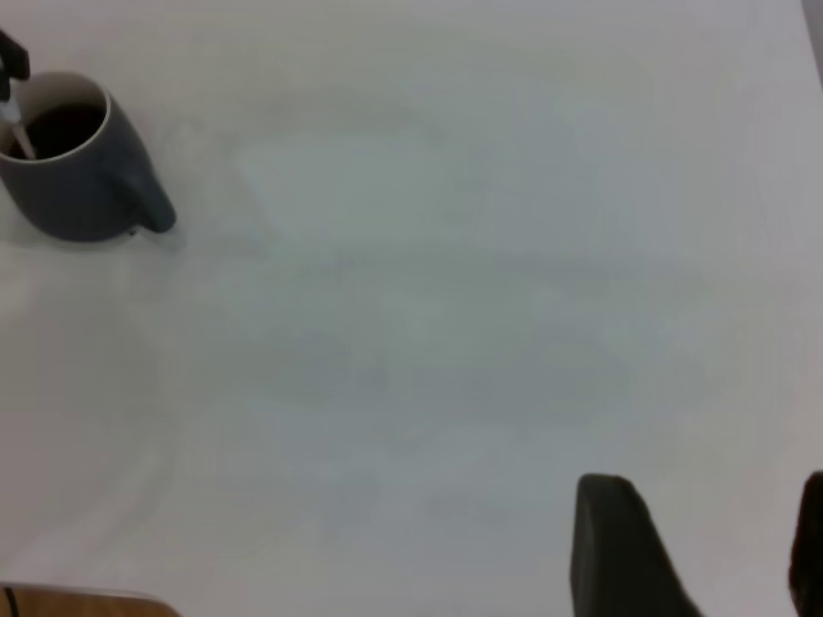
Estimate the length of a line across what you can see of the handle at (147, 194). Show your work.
Real size ~ 2.1 cm
Endpoints: (134, 203), (161, 186)
Size in the image = sqrt((161 - 134)**2 + (203 - 186)**2) = 32 px
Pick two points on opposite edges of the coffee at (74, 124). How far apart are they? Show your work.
Real size ~ 5.3 cm
Endpoints: (31, 142), (106, 112)
Size in the image = sqrt((106 - 31)**2 + (142 - 112)**2) = 81 px
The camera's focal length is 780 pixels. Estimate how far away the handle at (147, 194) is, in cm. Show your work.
Distance = focal length * real size / size in the image = 780 * 2.1 / 32 = 51.2 cm
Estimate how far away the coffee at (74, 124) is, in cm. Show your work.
Distance = focal length * real size / size in the image = 780 * 5.3 / 81 = 51.0 cm
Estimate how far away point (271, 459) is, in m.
0.472
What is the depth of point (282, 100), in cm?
60.7
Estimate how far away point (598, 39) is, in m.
0.648
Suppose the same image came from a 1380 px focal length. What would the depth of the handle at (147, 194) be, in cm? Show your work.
Distance = focal length * real size / size in the image = 1380 * 2.1 / 32 = 90.6 cm
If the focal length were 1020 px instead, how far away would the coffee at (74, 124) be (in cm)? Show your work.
Distance = focal length * real size / size in the image = 1020 * 5.3 / 81 = 66.7 cm
